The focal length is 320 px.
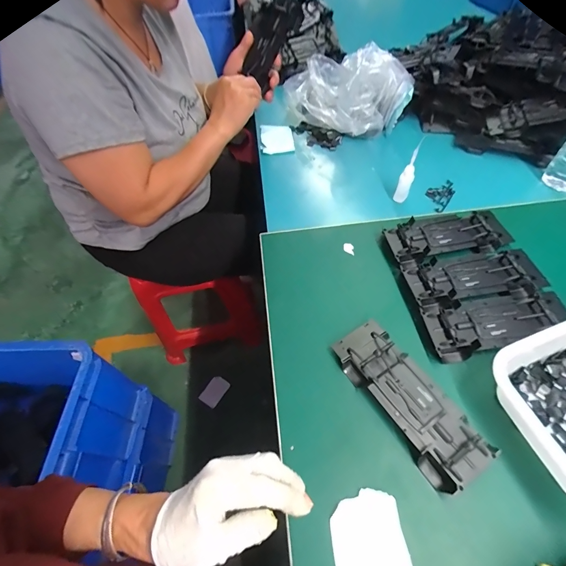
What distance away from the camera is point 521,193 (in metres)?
0.594

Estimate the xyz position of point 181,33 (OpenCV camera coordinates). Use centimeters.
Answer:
(-36.9, -91.0, 116.8)

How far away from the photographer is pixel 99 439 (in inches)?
25.17

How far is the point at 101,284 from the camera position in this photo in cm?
126.9

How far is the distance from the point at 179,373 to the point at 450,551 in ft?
3.365

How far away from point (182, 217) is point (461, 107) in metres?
0.644

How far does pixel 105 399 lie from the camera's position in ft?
2.218

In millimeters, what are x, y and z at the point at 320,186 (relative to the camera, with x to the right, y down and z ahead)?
(73, -188, 626)

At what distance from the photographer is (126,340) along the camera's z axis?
123.7 centimetres

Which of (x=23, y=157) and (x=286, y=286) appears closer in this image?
(x=286, y=286)

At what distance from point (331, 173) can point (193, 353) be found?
0.780 meters

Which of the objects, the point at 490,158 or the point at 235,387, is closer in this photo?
the point at 490,158

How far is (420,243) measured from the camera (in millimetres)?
491

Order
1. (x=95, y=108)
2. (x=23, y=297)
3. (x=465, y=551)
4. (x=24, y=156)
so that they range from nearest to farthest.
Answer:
(x=465, y=551) < (x=95, y=108) < (x=23, y=297) < (x=24, y=156)

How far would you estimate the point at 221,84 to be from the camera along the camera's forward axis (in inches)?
22.93

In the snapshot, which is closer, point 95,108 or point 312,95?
point 95,108

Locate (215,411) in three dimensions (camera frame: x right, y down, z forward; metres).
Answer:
(-0.229, 0.437, 1.087)

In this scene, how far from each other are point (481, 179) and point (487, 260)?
0.745 feet

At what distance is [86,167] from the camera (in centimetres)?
49.4

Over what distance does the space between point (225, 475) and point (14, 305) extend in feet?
4.815

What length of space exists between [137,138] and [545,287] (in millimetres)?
645

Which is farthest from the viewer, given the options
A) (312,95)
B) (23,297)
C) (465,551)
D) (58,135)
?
(23,297)

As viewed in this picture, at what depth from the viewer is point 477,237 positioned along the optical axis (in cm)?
49.7
